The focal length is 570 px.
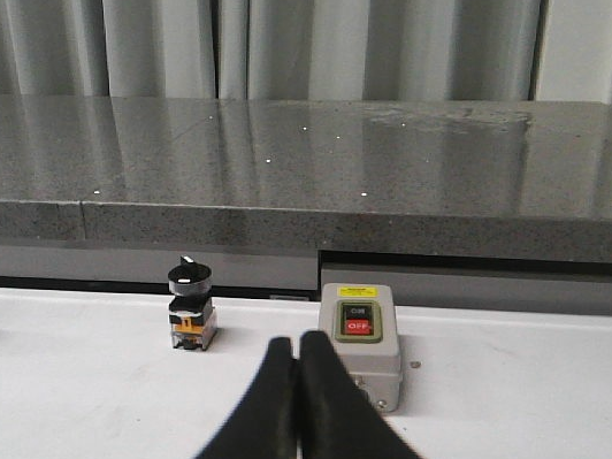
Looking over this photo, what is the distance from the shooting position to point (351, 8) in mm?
1046

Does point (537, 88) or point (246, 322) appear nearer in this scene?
point (246, 322)

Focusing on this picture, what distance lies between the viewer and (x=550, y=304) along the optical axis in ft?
1.741

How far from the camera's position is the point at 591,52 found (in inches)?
40.52

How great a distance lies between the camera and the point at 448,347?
1.563 ft

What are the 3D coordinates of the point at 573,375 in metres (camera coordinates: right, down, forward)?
(0.205, 0.112, 0.444)

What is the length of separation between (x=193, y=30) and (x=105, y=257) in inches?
25.39

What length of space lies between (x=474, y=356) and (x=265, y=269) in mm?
205

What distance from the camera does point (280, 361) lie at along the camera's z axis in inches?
3.88

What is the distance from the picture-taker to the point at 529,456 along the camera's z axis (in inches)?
14.43

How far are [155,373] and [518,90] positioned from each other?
2.956 ft

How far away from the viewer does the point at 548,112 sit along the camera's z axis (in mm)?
970

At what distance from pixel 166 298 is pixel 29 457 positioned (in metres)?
0.210

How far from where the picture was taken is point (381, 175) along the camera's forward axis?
615 mm

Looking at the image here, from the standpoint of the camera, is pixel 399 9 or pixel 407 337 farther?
pixel 399 9

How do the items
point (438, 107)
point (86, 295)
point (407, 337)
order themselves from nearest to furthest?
point (407, 337) → point (86, 295) → point (438, 107)

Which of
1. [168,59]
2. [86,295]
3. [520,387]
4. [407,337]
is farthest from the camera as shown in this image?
[168,59]

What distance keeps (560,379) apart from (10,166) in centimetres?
59.8

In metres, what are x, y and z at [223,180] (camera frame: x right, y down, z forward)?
(-0.088, -0.053, 0.600)

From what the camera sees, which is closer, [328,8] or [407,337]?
[407,337]

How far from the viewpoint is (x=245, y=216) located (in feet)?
1.689

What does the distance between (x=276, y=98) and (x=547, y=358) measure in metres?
0.798

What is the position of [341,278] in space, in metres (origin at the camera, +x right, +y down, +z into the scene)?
(0.034, 0.048, 0.546)
